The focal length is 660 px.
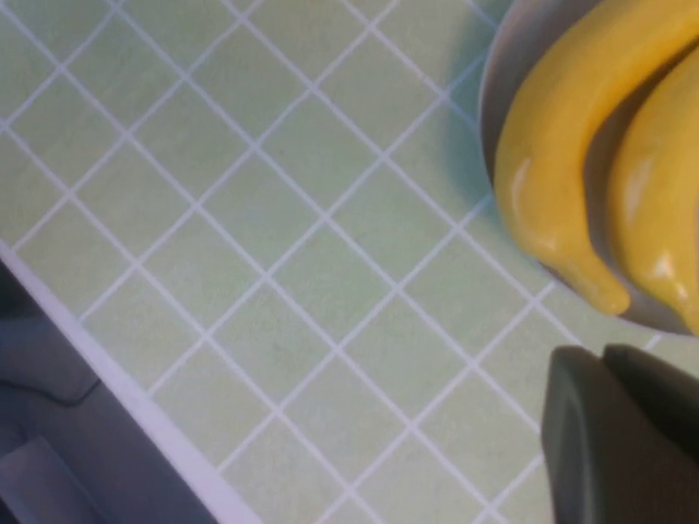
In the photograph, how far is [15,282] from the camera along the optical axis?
1.059ft

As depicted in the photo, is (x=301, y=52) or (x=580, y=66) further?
(x=301, y=52)

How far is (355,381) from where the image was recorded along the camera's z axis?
12.06 inches

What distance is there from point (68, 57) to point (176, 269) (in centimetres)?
12.1

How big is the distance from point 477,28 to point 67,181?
21.1cm

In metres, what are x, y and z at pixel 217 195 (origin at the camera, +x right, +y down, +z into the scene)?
(-0.062, -0.039, 0.320)

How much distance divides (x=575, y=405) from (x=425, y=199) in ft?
0.717

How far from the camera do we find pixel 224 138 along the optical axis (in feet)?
1.057

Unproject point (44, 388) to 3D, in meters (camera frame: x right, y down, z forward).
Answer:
(-0.143, 0.053, 0.316)

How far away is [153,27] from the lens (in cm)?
33.0

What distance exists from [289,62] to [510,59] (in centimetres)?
10.4

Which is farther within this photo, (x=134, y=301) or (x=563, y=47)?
(x=134, y=301)

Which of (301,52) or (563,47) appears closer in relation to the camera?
(563,47)

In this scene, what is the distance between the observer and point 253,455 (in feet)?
1.006

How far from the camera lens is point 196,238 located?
0.318 meters

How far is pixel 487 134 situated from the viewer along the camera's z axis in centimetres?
29.9

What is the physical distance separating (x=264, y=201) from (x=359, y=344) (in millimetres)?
82

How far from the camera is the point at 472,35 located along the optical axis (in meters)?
0.317

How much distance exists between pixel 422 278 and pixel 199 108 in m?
0.136

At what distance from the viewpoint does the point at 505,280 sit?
12.00 inches

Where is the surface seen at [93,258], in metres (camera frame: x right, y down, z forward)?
(-0.122, -0.009, 0.321)
